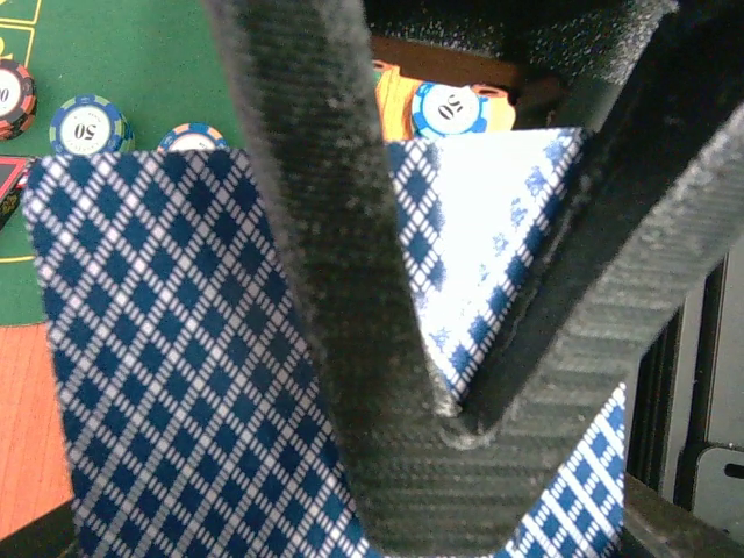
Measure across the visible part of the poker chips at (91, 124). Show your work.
Actual size ≈ 4.1 cm
Opposite edges: (50, 129), (125, 120)
Size in pixels = sqrt((125 - 50)^2 + (129 - 120)^2) = 76 px
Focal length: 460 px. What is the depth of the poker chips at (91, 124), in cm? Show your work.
Distance = focal length * actual size / size in pixels = 460 * 4.1 / 76 = 24.8 cm
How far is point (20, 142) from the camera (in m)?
0.253
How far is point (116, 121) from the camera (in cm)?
23.7
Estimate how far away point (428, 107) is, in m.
0.234
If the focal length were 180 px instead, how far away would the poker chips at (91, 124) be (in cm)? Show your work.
Distance = focal length * actual size / size in pixels = 180 * 4.1 / 76 = 9.7 cm
